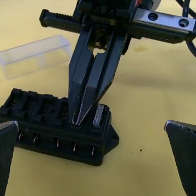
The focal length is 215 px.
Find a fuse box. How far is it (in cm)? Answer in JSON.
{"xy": [58, 124], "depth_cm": 16.2}
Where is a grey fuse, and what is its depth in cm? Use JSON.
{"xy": [99, 114], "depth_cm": 16.0}
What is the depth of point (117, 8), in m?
0.14
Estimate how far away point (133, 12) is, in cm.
14.3
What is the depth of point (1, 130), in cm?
8.4
